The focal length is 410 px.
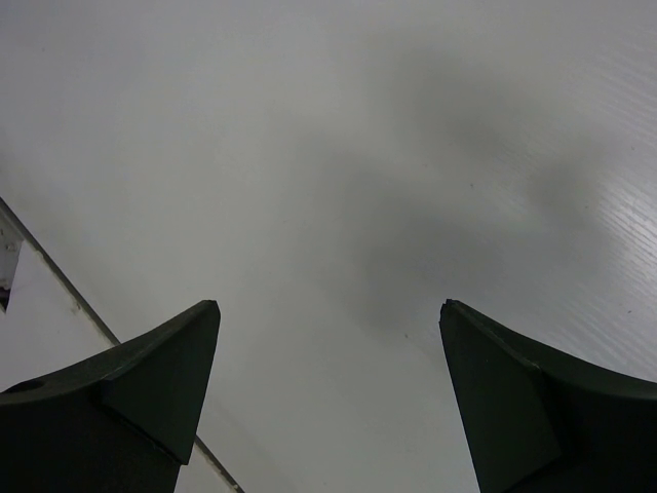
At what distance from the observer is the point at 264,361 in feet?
1.107

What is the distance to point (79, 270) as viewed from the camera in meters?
0.450

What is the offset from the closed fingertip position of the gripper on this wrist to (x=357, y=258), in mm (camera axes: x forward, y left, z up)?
(134, -18, 17)

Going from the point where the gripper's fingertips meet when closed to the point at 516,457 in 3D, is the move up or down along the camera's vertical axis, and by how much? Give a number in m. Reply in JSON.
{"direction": "down", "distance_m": 0.024}

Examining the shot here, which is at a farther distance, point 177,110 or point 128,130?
point 128,130

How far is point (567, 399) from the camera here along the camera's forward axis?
0.229ft

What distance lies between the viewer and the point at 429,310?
0.863 ft

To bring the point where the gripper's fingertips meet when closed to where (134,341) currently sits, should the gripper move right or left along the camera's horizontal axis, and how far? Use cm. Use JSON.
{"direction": "left", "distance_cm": 4.9}

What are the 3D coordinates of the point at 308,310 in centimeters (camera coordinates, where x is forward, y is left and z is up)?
(30.8, 2.1, -4.5)

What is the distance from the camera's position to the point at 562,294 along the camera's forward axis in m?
0.225

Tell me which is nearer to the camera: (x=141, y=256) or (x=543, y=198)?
(x=543, y=198)

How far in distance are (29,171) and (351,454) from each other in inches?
18.91

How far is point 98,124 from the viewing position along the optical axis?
15.71 inches

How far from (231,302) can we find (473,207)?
0.698ft

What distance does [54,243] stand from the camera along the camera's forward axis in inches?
18.39

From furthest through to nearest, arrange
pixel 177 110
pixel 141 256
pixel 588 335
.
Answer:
pixel 141 256
pixel 177 110
pixel 588 335

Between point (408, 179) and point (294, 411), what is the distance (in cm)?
20.7

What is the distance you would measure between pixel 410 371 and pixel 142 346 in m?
0.211

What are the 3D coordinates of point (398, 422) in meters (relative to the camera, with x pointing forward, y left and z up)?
(0.286, -0.045, -0.122)

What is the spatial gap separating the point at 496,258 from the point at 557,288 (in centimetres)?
3.7

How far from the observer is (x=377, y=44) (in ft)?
0.835

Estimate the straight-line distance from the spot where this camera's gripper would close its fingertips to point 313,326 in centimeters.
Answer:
16.4

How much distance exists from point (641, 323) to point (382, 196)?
0.160 m

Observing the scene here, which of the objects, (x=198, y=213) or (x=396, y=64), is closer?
(x=396, y=64)

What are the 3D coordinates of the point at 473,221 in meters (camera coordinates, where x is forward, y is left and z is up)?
(0.242, -0.083, 0.018)

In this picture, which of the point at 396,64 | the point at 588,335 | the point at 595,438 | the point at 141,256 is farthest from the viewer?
the point at 141,256

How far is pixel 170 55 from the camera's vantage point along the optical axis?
0.340 meters
